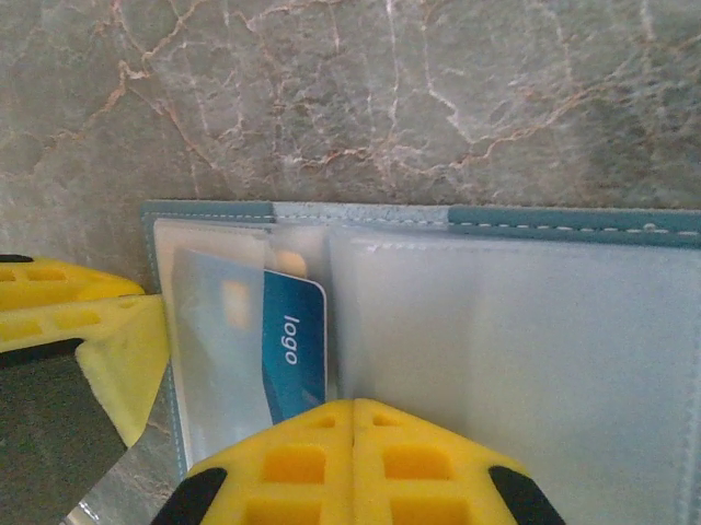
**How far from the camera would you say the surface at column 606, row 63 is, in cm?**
About 6 cm

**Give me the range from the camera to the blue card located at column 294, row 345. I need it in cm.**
About 10 cm

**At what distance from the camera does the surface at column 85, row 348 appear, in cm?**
About 10 cm

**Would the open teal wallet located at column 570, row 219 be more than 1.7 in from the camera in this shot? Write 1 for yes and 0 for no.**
1

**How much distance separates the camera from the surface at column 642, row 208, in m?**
About 0.06 m

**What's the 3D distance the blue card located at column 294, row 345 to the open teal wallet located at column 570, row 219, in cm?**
About 6 cm

